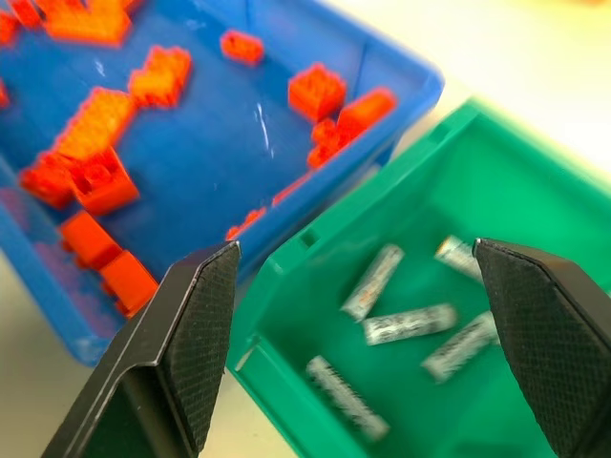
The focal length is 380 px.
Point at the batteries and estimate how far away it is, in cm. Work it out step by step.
Location: (410, 323)
Opposite edges: (366, 333), (456, 315)
Size in pixels = √((456 − 366)² + (333 − 315)²) = 92 px
True size ≈ 5.3 cm
Distance = focal length × true size ÷ size in pixels = 380 × 5.3 ÷ 92 = 21.9 cm
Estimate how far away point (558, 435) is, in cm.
6.8
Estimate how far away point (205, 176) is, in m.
0.252
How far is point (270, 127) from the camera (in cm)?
27.5
